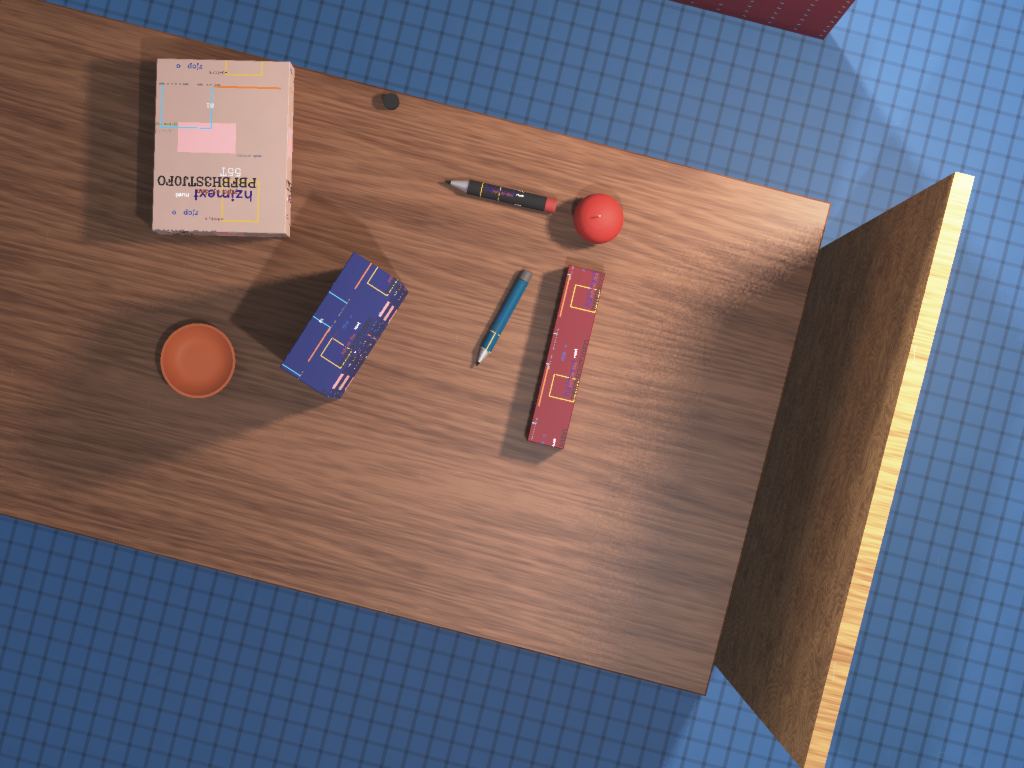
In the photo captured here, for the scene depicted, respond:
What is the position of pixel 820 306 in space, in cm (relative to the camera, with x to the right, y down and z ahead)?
(42.9, -10.8, 323.0)

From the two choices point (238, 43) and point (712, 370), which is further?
point (238, 43)

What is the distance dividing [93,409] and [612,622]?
67.2 centimetres

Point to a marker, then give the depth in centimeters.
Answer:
(506, 195), 276.9 centimeters

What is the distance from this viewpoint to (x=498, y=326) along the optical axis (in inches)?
109.04

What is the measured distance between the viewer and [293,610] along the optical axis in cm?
355.1

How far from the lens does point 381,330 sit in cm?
274.7

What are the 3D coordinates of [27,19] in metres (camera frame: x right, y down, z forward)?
(-0.582, -0.438, 2.790)

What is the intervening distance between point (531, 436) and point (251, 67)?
1.788ft

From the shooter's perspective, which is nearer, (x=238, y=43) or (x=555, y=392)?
(x=555, y=392)

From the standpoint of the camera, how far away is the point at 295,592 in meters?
3.552

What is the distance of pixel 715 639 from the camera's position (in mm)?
2778

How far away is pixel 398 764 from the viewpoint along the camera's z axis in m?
3.547

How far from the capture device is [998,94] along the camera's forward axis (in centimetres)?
356.4

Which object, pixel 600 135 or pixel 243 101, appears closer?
pixel 243 101

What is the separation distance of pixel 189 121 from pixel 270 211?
0.468 feet

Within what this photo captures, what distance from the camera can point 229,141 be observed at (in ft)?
8.954

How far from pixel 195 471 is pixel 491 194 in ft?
1.591
